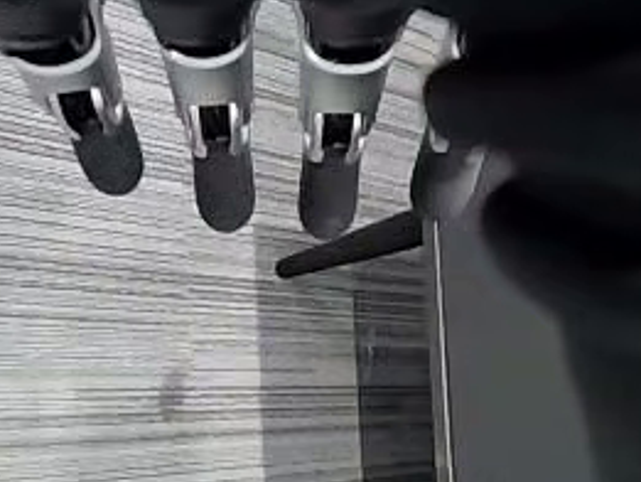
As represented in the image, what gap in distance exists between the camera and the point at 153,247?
28.87 inches

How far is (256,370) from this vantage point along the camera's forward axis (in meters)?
0.795

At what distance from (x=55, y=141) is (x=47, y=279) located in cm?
12.2

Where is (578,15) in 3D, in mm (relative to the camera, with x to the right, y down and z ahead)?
(18, -16, 58)

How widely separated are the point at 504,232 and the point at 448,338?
1.927 feet

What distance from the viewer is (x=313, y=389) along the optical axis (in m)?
0.841

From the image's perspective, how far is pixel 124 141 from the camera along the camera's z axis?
0.162m

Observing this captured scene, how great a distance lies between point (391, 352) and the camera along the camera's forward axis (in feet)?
3.009

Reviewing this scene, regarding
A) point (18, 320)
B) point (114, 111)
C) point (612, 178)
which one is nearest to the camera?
point (612, 178)

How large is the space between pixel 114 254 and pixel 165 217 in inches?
2.62

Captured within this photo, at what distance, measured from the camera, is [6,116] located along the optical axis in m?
0.660

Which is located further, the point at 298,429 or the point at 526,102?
the point at 298,429

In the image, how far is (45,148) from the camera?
2.231 feet

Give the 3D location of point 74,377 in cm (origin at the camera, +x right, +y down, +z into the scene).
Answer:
(-21.7, 12.2, 66.7)

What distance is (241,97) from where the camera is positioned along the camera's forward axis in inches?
6.23

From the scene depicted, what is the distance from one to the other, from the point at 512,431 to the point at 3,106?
1.624ft

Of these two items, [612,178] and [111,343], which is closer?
[612,178]

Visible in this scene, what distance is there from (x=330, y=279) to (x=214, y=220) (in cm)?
67.4

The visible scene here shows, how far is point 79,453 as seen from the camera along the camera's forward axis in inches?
26.02

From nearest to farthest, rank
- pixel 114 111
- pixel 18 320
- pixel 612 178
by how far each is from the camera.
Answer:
pixel 612 178 < pixel 114 111 < pixel 18 320

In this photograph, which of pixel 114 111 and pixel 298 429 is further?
pixel 298 429

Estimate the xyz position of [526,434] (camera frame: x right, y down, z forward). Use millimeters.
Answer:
(155, 147, 575)

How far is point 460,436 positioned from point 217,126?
0.515 m
